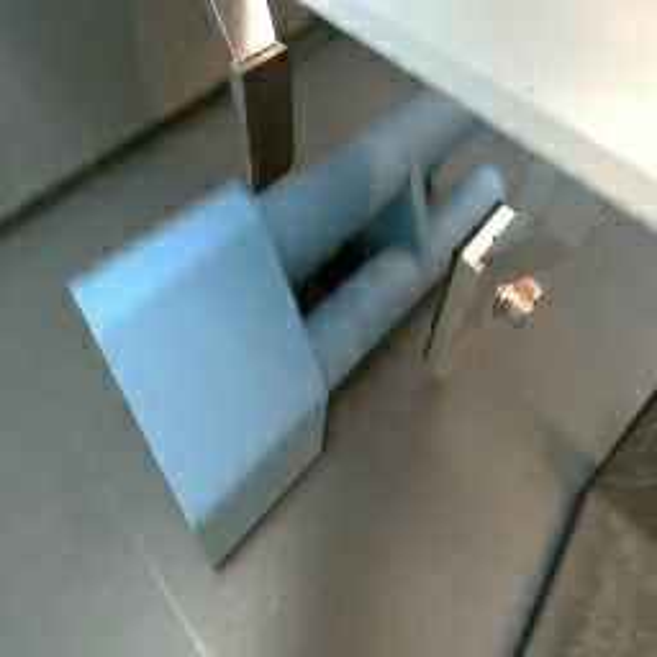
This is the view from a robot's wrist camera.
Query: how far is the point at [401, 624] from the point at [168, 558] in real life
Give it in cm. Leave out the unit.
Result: 6.7
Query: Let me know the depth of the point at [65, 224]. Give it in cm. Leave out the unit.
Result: 16.9
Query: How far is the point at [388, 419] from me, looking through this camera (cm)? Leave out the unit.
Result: 13.6
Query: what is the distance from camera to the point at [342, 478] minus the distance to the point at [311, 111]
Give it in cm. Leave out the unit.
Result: -8.3
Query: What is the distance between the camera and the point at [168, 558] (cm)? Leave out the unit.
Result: 11.5
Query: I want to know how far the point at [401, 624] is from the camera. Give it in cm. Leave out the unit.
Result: 11.0
